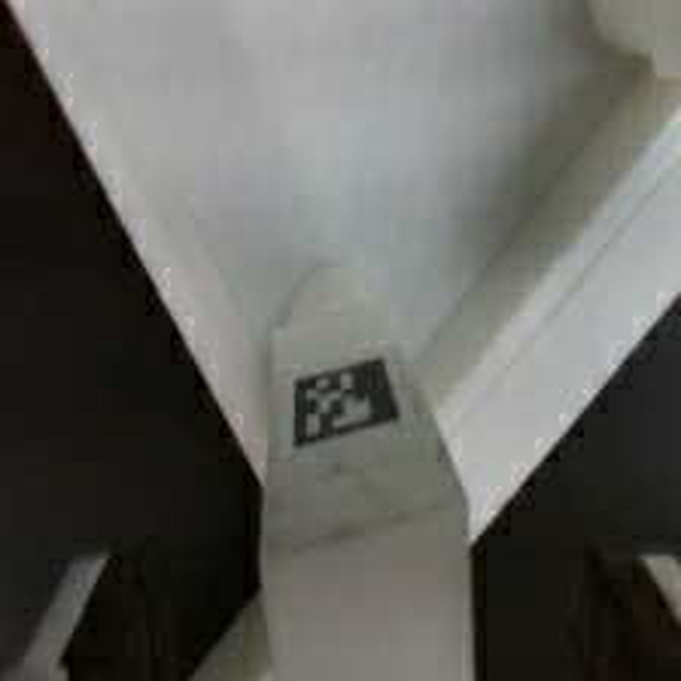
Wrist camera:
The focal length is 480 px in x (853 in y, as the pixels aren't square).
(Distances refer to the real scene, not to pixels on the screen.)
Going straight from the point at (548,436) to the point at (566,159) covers 5.1 cm.
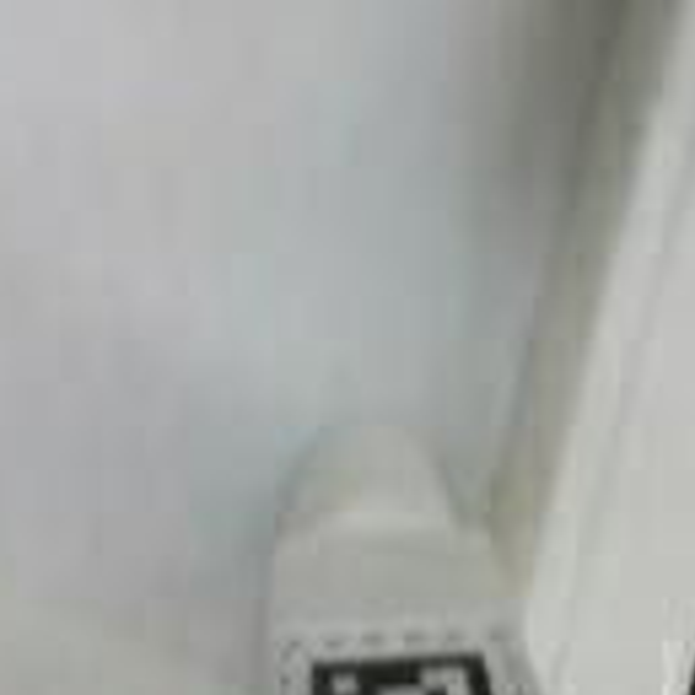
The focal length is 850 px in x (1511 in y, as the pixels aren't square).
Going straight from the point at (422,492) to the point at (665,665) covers 4.0 cm.
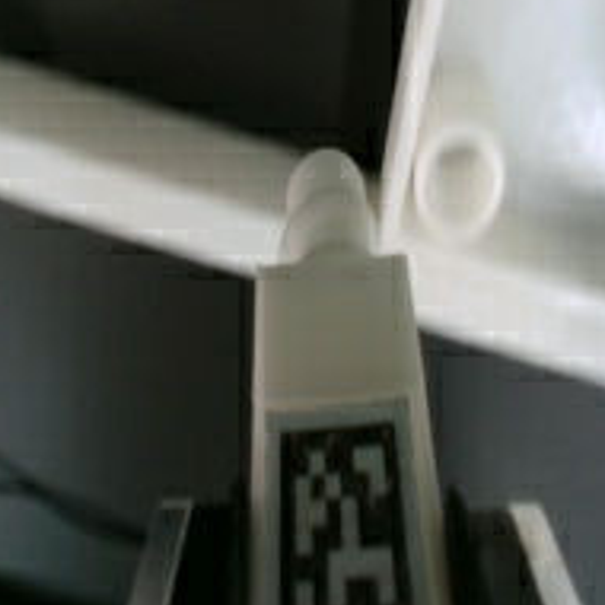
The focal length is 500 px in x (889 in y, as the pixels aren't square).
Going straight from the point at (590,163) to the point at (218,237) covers 16.0 cm.
